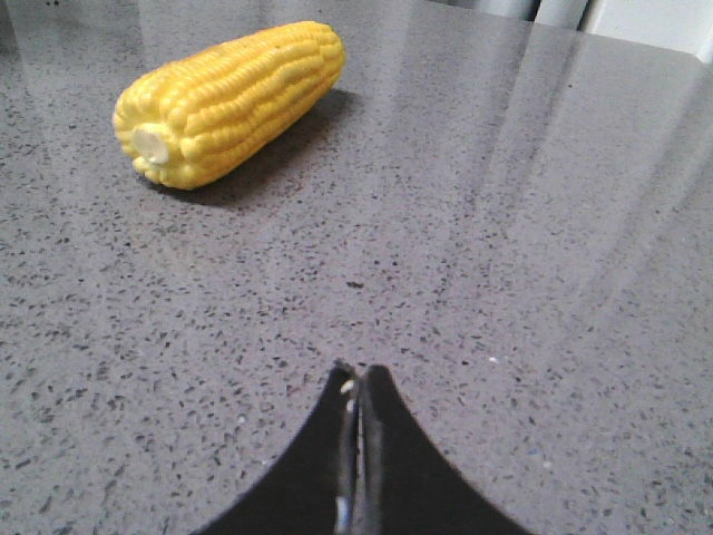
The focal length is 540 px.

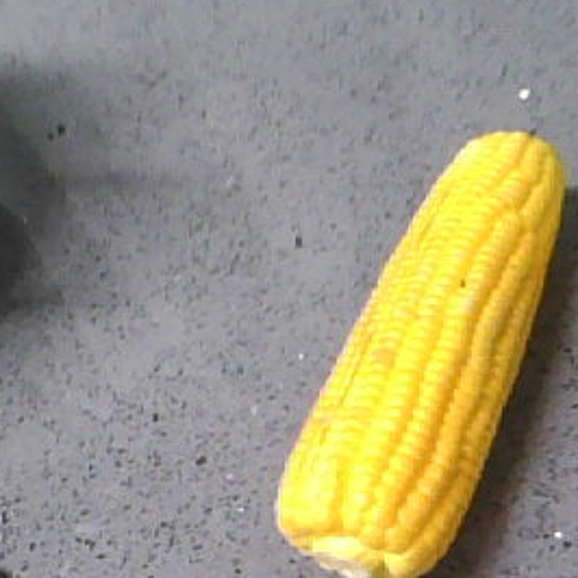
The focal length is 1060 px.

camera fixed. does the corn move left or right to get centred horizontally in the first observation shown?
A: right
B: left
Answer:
A
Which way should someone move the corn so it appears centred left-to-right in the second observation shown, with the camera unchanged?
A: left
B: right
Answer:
A
